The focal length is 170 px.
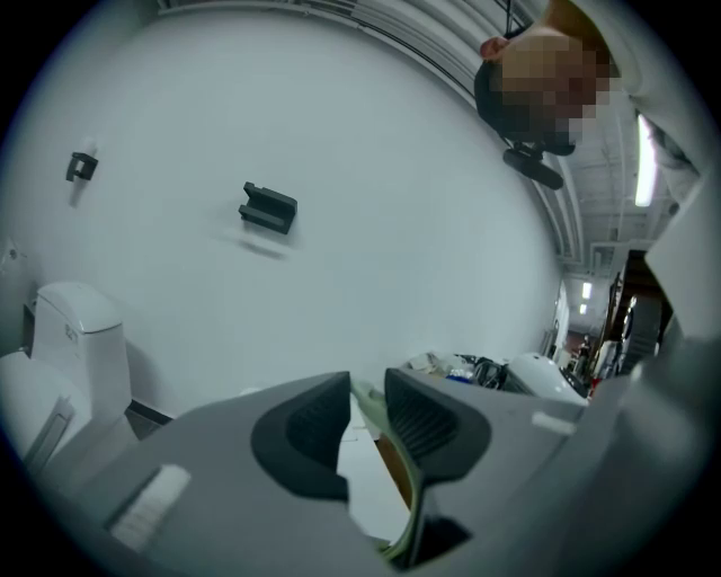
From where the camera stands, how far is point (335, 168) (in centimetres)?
57.2

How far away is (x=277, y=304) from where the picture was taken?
22.36 inches

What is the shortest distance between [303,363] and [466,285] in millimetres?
918

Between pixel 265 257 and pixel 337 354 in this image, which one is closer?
pixel 265 257

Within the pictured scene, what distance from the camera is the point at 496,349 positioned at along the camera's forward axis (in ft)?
3.60

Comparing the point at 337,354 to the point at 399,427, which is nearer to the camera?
the point at 399,427

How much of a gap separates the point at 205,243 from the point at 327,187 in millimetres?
481

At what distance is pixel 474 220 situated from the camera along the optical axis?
0.85 metres

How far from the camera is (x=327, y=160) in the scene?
1.829ft

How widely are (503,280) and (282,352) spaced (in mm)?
1409

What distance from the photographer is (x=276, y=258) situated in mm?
550

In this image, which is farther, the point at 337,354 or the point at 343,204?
the point at 337,354

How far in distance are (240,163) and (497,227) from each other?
1435 millimetres

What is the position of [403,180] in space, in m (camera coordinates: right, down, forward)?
(0.187, -0.480, 0.673)

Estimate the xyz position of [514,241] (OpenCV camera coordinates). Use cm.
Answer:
(118.3, -36.2, 103.3)

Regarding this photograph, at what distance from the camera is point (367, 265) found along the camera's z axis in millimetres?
663

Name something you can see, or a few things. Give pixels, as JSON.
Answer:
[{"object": "black bracket", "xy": [267, 209]}, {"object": "thin green handle", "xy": [370, 408]}]

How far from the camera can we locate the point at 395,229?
2.250 feet
